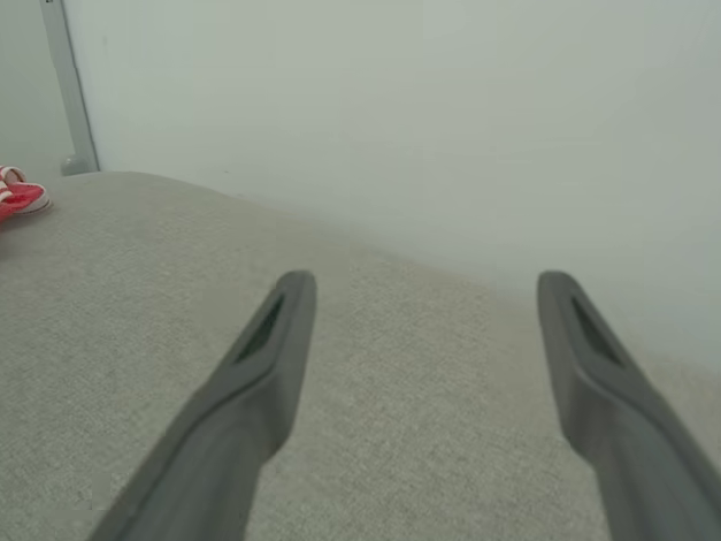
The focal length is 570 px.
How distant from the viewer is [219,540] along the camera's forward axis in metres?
0.07

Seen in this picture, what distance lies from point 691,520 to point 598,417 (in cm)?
1.9

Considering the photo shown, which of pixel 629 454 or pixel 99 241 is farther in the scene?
pixel 99 241

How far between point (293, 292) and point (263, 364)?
0.02 meters

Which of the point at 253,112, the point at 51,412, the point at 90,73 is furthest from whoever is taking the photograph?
the point at 90,73

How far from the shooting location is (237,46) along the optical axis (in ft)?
2.23

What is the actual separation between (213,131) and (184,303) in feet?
1.53

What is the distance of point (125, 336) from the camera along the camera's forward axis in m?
0.33

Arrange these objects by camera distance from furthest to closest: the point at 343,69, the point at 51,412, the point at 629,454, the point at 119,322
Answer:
the point at 343,69
the point at 119,322
the point at 51,412
the point at 629,454

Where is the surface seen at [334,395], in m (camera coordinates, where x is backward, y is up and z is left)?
(-0.281, -0.061, 0.013)

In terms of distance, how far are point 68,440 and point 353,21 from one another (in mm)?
458

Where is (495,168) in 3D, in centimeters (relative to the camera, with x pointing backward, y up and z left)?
(-51.7, 9.7, -12.7)

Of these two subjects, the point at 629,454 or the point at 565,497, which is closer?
the point at 629,454

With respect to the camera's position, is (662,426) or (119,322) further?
(119,322)

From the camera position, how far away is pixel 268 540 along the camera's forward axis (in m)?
0.21

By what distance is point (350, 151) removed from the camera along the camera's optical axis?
626 millimetres

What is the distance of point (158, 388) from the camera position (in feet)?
0.94

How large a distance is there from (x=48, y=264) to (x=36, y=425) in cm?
16.8

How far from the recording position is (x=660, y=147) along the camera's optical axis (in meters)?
0.42

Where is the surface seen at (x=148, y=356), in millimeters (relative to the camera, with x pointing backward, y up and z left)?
(-310, -45, 111)

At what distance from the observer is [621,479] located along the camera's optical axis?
0.07 meters

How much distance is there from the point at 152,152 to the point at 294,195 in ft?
0.99

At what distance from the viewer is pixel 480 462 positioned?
244 millimetres
